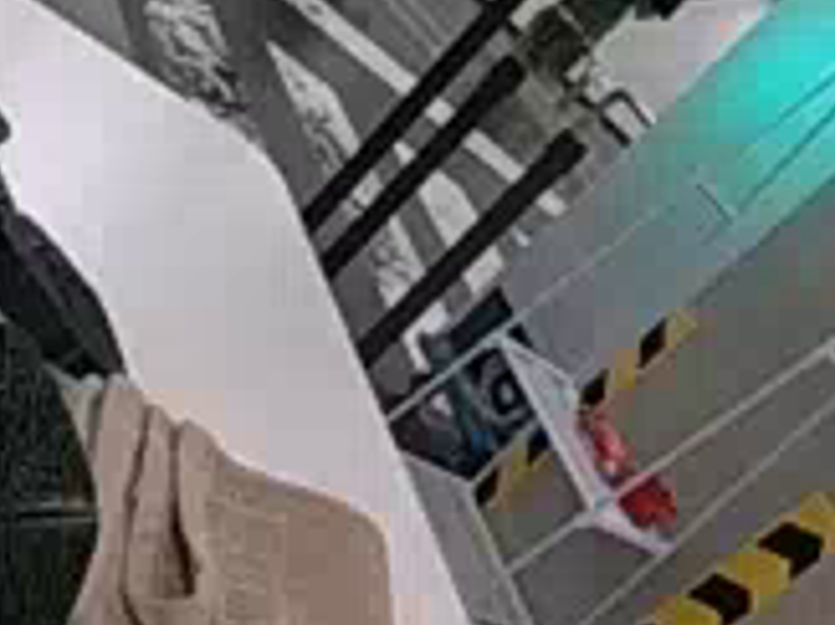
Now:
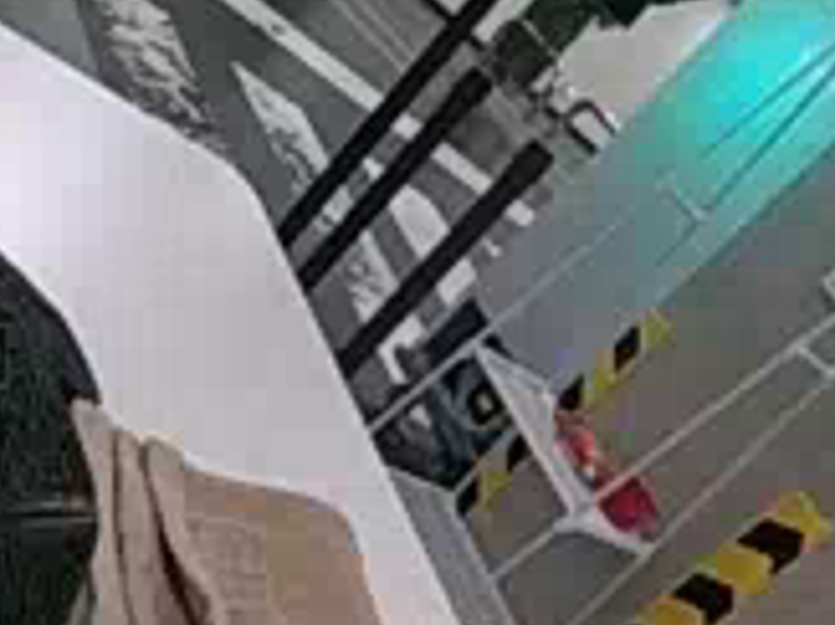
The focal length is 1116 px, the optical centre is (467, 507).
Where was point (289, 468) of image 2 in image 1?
[300, 458]
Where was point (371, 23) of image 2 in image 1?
[407, 6]
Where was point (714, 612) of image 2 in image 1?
[731, 613]
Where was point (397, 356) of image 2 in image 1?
[420, 343]
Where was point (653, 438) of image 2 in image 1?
[675, 436]
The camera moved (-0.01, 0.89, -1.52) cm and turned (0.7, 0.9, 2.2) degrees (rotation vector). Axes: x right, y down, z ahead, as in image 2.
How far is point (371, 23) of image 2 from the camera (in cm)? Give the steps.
Same point in image 1: (407, 6)
Lens distortion: small
With the camera's turn undone = (407, 6) rotated by (-0.7, -0.9, -2.2) degrees = (371, 25)
Disparity in y = 25 - 23 = 2 px, too small to triangulate
Depth: about 655.6 cm
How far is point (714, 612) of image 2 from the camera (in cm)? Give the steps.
Same point in image 1: (731, 613)
Lens distortion: small
With the camera's turn undone = (731, 613) rotated by (-0.7, -0.9, -2.2) degrees = (717, 617)
Disparity in y = 617 - 612 = 5 px, too small to triangulate
Depth: about 242.1 cm
